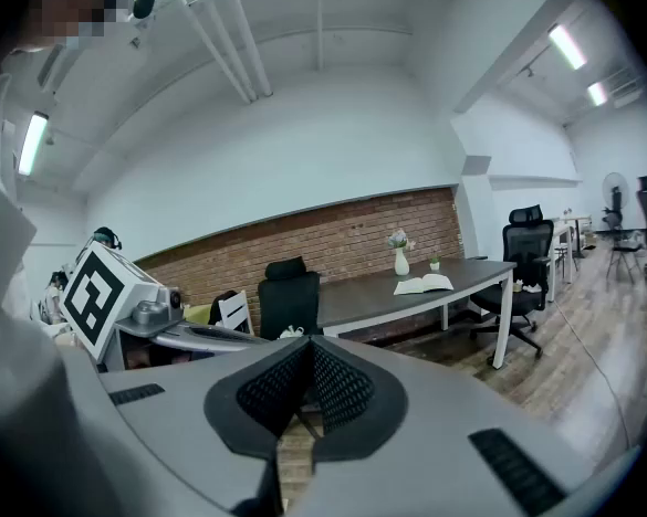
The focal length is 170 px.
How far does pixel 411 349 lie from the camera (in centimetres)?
134.6

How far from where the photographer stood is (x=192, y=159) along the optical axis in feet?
4.145

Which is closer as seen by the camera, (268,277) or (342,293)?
(342,293)

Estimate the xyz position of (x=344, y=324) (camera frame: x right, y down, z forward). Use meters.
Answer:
(0.090, 0.277, 0.679)

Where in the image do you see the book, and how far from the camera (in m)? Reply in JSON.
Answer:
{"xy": [423, 284], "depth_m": 0.805}

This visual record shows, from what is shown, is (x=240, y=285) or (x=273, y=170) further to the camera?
(x=240, y=285)

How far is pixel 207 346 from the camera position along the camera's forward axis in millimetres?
98

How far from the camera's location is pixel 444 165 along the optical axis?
4.323 feet

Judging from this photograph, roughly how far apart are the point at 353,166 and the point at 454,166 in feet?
3.359

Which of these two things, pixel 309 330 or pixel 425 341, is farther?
pixel 425 341

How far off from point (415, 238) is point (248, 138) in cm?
183.5

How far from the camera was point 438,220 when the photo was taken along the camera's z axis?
1469 millimetres

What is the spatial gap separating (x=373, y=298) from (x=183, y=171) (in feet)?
6.788

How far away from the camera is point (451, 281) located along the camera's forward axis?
0.784 m

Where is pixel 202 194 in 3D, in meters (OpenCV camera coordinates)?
(-1.127, -0.599, 1.288)

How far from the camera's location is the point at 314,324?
1.094 meters

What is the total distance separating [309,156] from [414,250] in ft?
4.182

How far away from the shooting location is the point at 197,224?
1.304m
